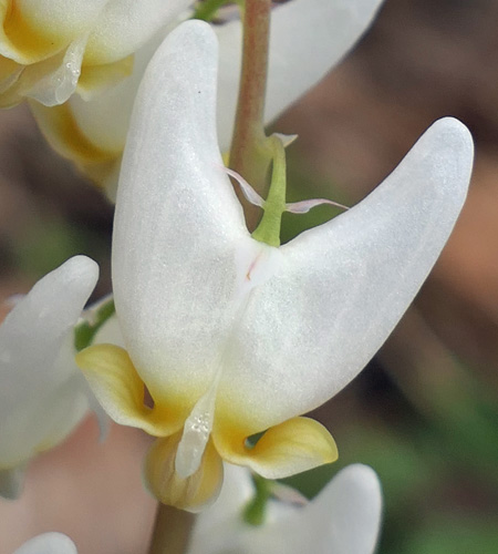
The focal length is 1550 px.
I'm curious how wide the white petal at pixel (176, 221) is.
0.5cm wide.

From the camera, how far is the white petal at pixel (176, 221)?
It's roughly 5.8cm from the lens.

